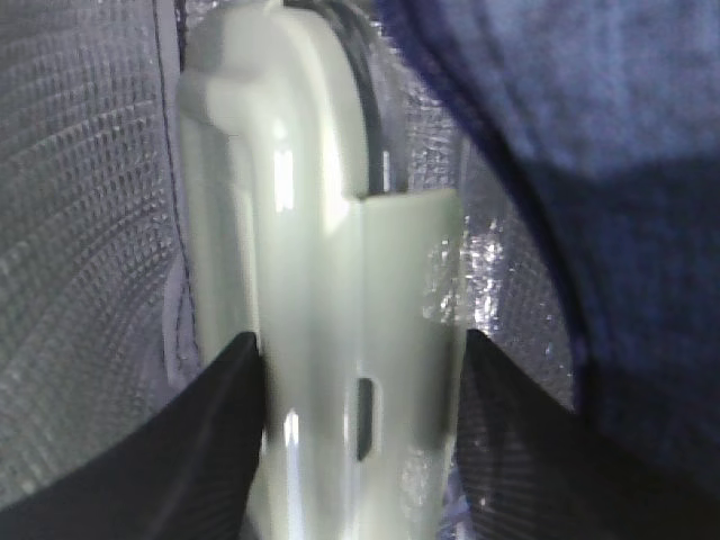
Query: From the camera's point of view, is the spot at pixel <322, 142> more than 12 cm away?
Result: nope
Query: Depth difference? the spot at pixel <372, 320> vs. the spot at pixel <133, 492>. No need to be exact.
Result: 3 cm
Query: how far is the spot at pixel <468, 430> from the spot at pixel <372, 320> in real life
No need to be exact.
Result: 4 cm
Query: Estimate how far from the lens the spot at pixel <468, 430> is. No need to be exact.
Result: 11 cm
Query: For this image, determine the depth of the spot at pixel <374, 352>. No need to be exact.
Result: 9 cm
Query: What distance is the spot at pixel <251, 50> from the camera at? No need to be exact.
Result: 10 cm
